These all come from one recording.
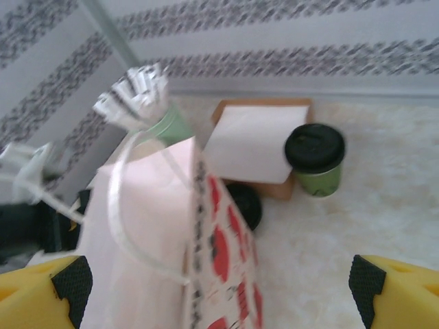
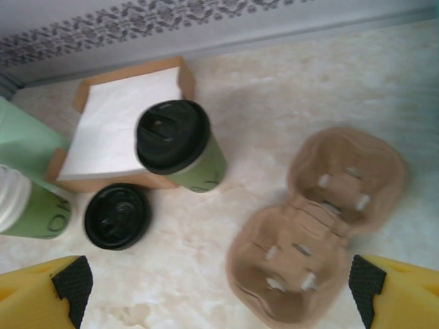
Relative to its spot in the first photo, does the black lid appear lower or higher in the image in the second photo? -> lower
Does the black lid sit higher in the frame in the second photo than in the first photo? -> no
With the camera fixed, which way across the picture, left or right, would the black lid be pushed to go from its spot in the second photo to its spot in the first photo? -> right
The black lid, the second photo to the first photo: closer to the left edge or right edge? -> right edge
